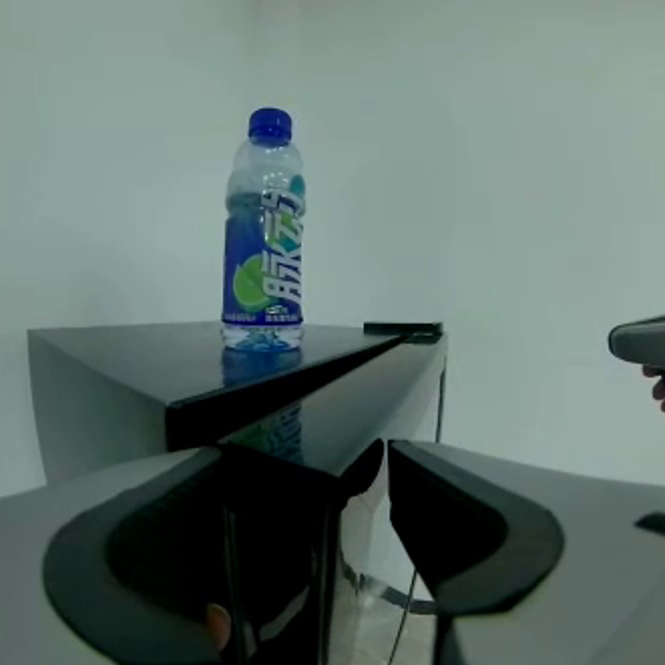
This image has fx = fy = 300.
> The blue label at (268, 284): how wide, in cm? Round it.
That'd be about 6 centimeters.
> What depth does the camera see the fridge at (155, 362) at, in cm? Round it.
16 centimeters from the camera.
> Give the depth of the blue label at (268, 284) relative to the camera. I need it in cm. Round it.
That's 23 centimeters.
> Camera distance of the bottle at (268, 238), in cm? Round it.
Close to 23 centimeters.
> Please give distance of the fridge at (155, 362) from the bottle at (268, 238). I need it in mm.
They're about 121 millimeters apart.
